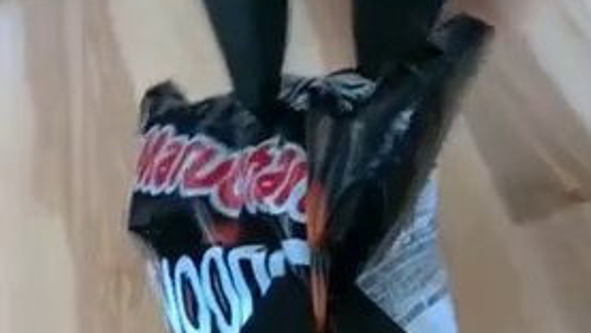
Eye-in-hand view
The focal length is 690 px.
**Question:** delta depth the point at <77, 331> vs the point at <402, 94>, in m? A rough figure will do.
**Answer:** 0.17

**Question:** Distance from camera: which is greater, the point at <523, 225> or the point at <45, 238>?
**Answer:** point at <45, 238>

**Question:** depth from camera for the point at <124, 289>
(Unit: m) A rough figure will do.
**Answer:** 0.29

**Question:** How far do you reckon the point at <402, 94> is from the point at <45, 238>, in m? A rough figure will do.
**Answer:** 0.24

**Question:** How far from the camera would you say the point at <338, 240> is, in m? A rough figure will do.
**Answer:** 0.10

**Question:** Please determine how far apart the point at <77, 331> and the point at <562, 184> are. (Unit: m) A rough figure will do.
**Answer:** 0.20

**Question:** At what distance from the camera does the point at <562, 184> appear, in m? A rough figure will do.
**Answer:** 0.25

